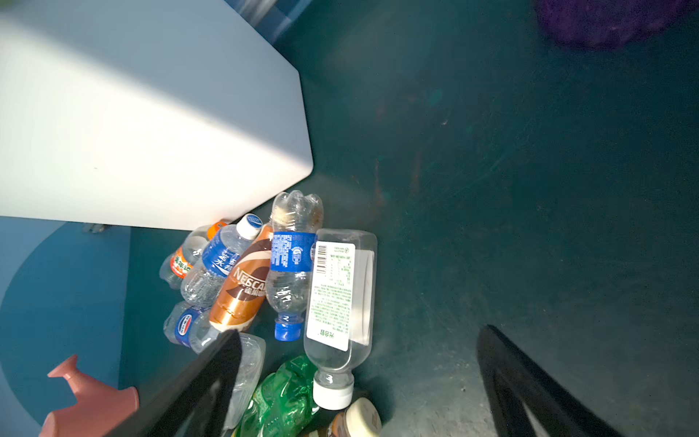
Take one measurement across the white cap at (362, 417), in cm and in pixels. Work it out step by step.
Actual span ≈ 3.3 cm
Opposite edges: (344, 417), (379, 417)
Span in the image = 379 − 344 = 35 px
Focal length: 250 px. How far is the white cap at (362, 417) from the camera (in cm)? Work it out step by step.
Distance = focal length × actual span ÷ span in the image = 250 × 3.3 ÷ 35 = 23.6 cm
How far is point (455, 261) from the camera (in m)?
0.229
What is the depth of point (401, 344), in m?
0.242
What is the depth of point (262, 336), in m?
0.351
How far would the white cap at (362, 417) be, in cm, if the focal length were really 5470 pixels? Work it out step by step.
Distance = focal length × actual span ÷ span in the image = 5470 × 3.3 ÷ 35 = 515.7 cm
